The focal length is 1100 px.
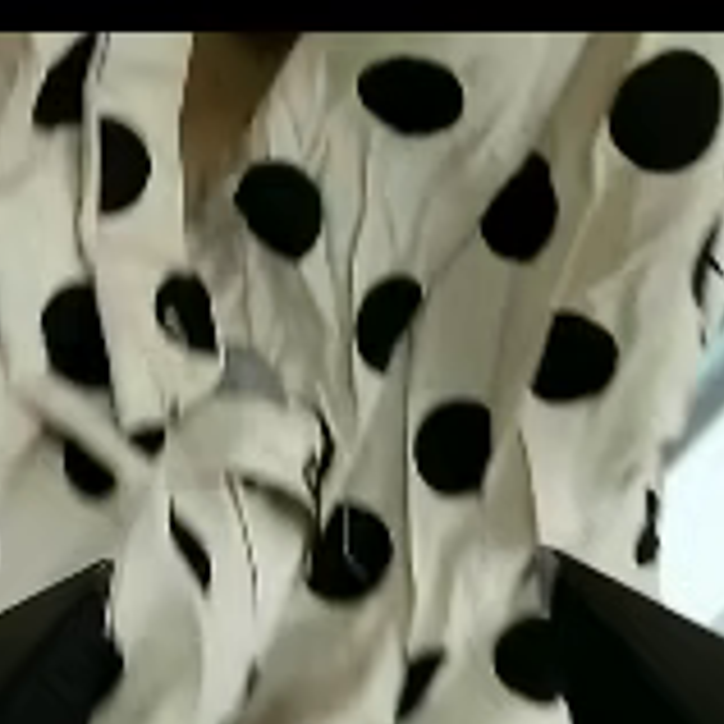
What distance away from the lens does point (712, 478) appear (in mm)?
428

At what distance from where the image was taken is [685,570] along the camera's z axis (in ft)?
1.375

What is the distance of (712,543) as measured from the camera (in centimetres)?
42.6

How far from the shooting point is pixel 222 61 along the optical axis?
0.327 meters

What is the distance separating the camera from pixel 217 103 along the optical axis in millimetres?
327

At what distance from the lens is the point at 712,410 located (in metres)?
0.429
